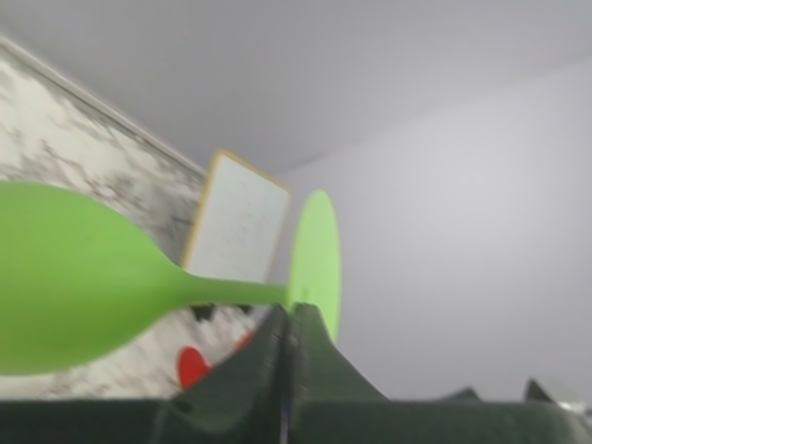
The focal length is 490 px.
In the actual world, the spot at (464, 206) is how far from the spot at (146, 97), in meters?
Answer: 0.550 metres
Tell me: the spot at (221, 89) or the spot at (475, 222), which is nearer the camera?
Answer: the spot at (221, 89)
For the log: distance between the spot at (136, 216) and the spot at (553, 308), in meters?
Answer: 0.653 metres
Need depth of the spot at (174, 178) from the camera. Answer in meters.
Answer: 0.798 metres
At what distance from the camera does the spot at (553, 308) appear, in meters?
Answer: 0.759 metres
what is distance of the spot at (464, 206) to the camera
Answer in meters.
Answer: 0.856 metres
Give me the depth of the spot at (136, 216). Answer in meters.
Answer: 0.667 metres
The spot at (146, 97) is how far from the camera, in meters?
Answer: 0.713 metres
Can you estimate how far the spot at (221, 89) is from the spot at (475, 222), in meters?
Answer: 0.478 metres
